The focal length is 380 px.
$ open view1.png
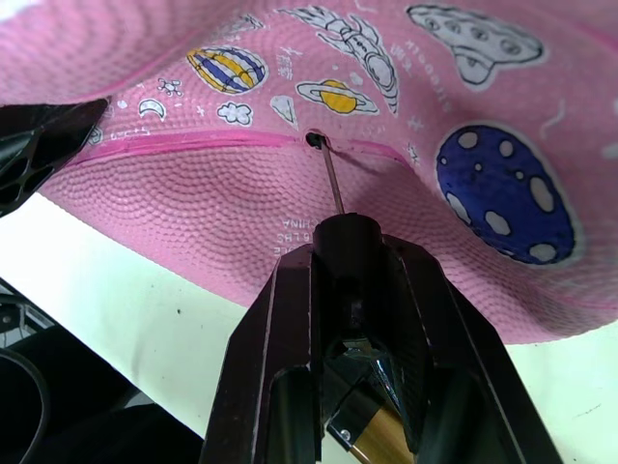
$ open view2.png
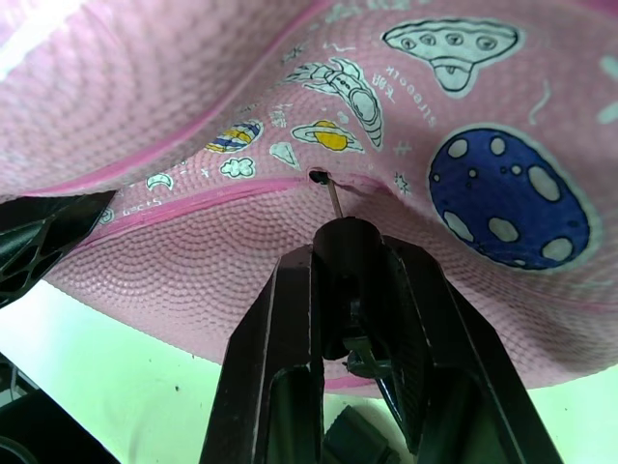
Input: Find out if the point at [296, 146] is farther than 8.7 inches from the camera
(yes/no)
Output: no
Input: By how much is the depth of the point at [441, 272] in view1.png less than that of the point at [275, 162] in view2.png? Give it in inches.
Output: 1.3 inches
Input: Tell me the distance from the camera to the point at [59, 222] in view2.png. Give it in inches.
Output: 4.1 inches
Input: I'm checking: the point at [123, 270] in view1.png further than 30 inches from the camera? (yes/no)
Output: no
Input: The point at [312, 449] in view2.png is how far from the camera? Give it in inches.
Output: 2.6 inches
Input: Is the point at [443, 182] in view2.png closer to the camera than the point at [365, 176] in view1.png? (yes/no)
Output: yes
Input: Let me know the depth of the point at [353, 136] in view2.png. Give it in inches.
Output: 3.6 inches
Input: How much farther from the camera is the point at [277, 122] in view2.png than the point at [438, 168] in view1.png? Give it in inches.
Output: 0.8 inches
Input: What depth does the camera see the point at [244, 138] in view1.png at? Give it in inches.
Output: 4.3 inches
